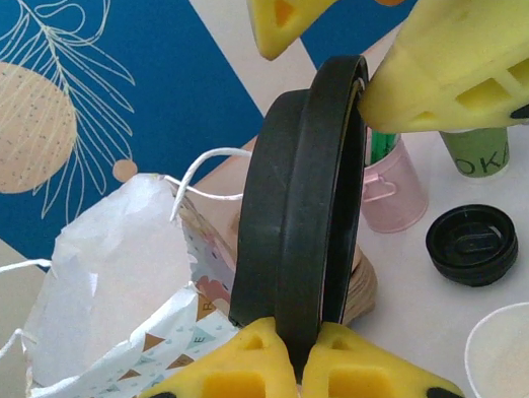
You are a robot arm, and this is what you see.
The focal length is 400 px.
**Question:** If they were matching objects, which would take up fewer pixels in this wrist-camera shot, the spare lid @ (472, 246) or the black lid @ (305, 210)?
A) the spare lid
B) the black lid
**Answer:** A)

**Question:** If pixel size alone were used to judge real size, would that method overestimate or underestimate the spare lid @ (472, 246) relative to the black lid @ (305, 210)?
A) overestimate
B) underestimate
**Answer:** B)

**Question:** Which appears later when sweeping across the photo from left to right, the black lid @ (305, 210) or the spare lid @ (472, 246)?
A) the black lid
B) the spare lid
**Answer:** B)

